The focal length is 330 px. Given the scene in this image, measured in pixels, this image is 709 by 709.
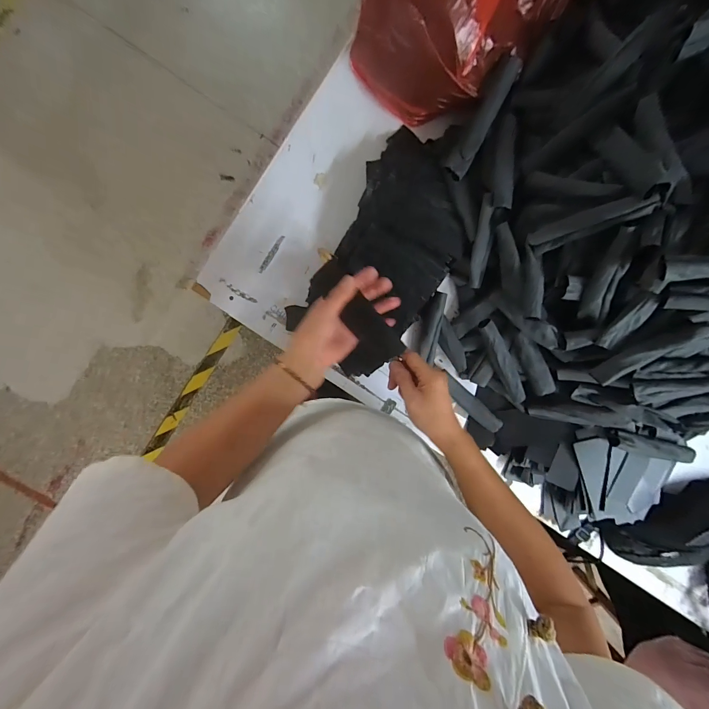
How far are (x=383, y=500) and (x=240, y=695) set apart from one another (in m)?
0.131

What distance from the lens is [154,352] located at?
1371mm

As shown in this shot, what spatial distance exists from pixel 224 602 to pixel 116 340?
1566 millimetres

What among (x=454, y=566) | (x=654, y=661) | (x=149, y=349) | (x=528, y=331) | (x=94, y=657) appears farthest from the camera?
(x=149, y=349)

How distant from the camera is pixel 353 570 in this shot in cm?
20.0

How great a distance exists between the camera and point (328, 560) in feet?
0.658

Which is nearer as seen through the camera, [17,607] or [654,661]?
[17,607]

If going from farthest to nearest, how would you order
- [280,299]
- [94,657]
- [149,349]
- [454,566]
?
[149,349]
[280,299]
[454,566]
[94,657]

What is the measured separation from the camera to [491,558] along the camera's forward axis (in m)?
0.237

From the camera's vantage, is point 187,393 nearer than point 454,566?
No

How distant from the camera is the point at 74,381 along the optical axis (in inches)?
54.50

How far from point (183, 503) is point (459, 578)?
0.219 metres

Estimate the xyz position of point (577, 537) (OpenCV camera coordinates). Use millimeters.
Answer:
(466, 383, 696)

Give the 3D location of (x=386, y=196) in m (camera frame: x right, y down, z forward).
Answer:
(0.053, -0.260, 0.545)

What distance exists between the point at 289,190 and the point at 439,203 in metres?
0.270

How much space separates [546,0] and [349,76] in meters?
0.313

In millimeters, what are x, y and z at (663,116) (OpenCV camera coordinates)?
(382, -295, 411)

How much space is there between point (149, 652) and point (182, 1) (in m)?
1.955

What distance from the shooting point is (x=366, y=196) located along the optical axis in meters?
0.551

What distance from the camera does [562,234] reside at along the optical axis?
49.3 centimetres

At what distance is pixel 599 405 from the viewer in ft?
1.825

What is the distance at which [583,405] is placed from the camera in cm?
58.0
